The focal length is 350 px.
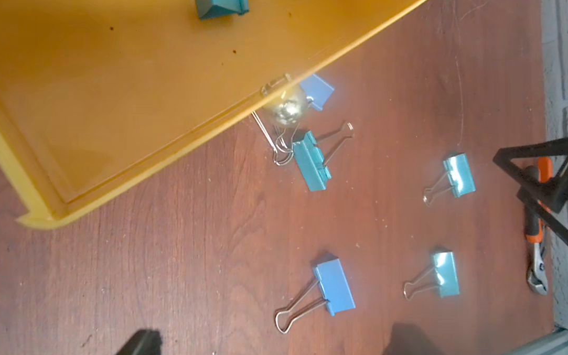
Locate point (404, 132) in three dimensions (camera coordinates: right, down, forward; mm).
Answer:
(145, -53, 424)

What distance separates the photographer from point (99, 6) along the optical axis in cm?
16.3

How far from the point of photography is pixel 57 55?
154 mm

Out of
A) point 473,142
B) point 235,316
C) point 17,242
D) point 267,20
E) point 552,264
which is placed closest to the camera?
point 267,20

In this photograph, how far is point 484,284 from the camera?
0.510 meters

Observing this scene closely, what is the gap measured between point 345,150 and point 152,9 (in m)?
0.248

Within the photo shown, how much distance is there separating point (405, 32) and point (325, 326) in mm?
330

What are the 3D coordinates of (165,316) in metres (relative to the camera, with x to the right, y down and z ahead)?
(-0.092, 0.099, 0.286)

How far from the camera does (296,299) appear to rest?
0.347 metres

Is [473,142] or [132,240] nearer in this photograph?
[132,240]

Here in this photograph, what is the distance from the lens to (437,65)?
0.457m

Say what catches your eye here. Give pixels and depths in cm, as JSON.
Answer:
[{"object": "yellow drawer", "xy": [55, 32], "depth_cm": 15.4}, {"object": "lone blue clip", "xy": [333, 286], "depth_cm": 35.7}]

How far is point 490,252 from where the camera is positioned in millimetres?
519

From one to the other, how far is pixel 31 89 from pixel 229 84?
3.65 inches

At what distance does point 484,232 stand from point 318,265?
296mm

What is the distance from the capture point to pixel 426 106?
0.446 meters

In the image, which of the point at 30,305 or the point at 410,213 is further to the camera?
the point at 410,213

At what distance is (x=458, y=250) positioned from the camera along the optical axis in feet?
1.567
